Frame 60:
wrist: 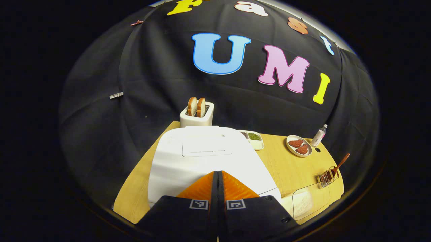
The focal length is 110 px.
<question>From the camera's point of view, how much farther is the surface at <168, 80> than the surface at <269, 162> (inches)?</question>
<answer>4.0 inches.</answer>
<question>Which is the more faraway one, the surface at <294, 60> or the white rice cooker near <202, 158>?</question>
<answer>Looks like the surface at <294, 60>.</answer>
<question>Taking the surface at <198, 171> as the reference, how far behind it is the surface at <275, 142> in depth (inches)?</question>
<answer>That's about 16.1 inches.</answer>
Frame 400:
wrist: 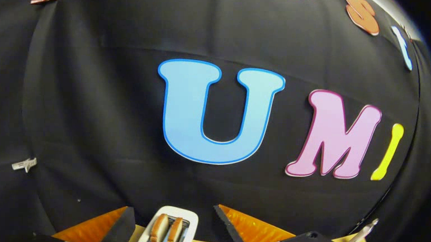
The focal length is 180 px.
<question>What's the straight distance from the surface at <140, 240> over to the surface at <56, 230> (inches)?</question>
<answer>roughly 22.5 inches</answer>
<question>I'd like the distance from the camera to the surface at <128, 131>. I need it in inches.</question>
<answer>18.5 inches from the camera.</answer>
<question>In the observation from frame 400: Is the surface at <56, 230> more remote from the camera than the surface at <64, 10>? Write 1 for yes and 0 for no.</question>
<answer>1</answer>
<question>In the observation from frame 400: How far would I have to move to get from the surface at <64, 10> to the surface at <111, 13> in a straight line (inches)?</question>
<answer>I'd say 8.5 inches.</answer>
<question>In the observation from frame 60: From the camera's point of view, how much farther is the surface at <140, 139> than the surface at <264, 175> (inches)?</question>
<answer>Estimated 20.6 inches.</answer>
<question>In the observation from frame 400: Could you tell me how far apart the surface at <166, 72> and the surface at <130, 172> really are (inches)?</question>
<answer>Roughly 14.3 inches.</answer>
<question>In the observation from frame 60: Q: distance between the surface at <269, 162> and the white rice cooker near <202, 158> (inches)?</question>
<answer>Close to 15.2 inches.</answer>
